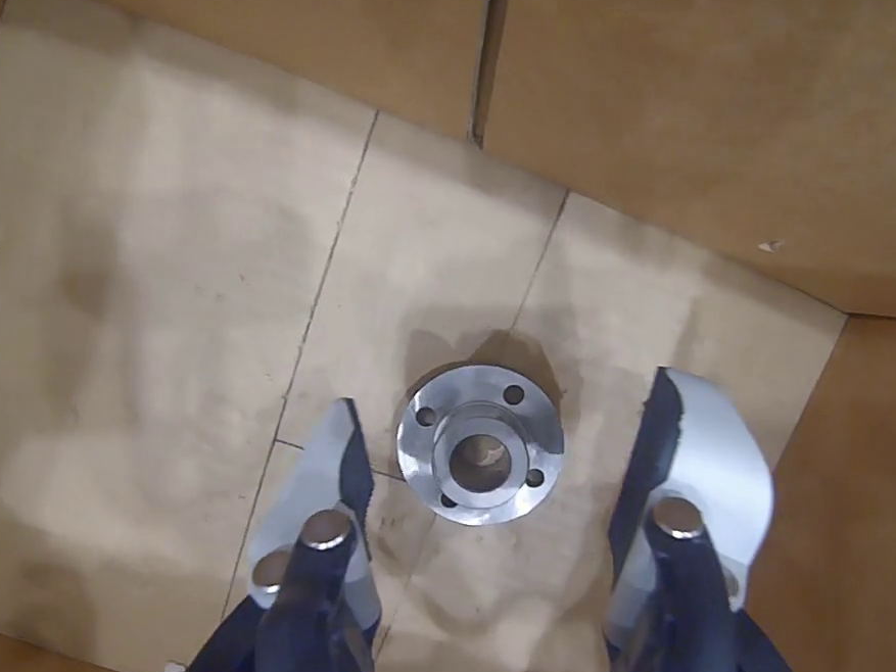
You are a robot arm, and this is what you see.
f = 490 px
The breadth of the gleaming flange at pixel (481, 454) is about 5.4 centimeters.
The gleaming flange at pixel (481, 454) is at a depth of 16.6 centimeters.
